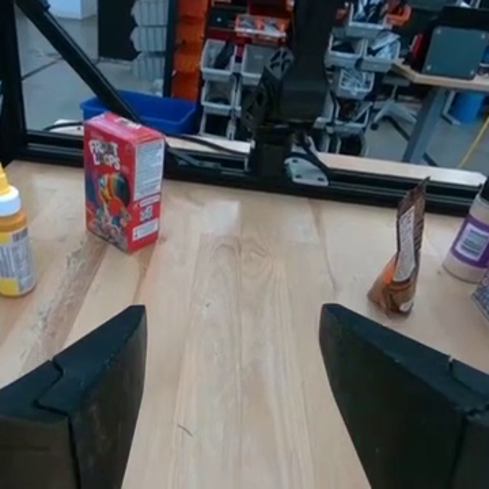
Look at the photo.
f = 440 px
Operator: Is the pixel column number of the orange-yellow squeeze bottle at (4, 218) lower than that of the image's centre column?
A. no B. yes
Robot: B
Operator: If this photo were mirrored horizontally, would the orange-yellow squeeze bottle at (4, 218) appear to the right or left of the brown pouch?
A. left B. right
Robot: B
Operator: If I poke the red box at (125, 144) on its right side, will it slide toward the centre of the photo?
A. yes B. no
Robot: B
